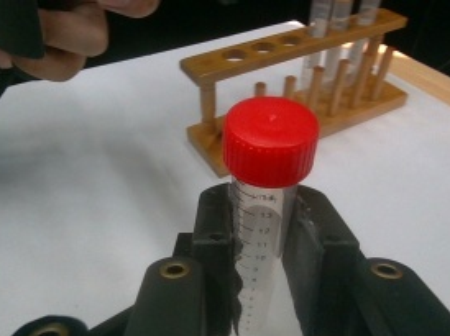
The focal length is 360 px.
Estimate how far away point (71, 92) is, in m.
0.427
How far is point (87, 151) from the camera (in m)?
0.349
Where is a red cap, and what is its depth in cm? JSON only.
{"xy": [271, 127], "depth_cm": 6.6}
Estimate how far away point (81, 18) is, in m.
0.178
